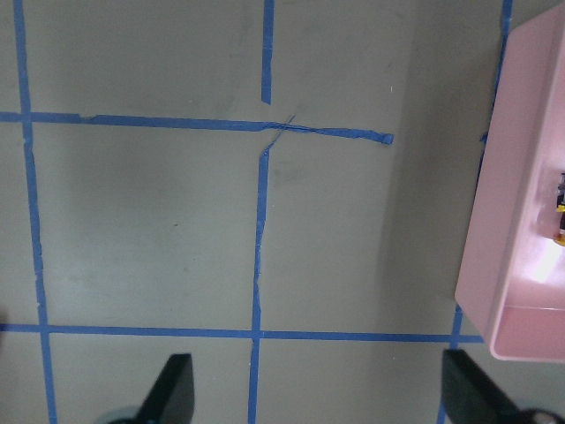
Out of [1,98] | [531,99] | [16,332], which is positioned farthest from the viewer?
[16,332]

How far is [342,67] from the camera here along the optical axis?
0.412m

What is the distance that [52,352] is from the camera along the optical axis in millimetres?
472

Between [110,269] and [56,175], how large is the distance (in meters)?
0.115

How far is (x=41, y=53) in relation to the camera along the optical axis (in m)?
0.399

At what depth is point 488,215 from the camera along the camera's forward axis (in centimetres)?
41.1

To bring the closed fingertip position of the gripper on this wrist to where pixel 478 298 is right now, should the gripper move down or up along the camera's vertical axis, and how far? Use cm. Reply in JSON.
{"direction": "down", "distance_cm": 2.8}

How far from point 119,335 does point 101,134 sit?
227mm

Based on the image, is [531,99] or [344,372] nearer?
[531,99]

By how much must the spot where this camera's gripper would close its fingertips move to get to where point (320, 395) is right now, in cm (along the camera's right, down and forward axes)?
(3.2, 16.3, 33.7)

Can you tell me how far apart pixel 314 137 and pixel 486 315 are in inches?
9.55

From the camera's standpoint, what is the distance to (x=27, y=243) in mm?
442

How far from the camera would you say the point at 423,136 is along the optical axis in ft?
1.414

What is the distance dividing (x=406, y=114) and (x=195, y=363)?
0.367 m

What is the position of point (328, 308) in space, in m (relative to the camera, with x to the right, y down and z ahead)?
(0.052, 0.110, 0.472)

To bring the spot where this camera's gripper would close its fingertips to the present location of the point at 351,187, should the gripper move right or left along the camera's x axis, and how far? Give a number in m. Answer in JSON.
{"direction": "right", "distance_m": 0.061}

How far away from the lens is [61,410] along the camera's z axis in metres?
0.491

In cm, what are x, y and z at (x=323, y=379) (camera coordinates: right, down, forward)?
(4.8, 19.9, 49.3)

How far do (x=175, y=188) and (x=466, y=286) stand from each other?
1.081 feet

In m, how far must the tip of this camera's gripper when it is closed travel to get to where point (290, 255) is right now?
0.295

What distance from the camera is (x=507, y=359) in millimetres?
377

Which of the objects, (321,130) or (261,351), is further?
(261,351)

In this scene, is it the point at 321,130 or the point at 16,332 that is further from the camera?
the point at 16,332

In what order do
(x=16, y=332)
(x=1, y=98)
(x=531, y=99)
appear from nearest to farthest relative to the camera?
1. (x=531, y=99)
2. (x=1, y=98)
3. (x=16, y=332)

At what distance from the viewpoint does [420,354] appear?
49.0 cm

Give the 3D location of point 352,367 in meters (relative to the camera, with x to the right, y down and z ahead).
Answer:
(0.083, 0.185, 0.491)

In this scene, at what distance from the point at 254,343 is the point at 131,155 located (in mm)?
251
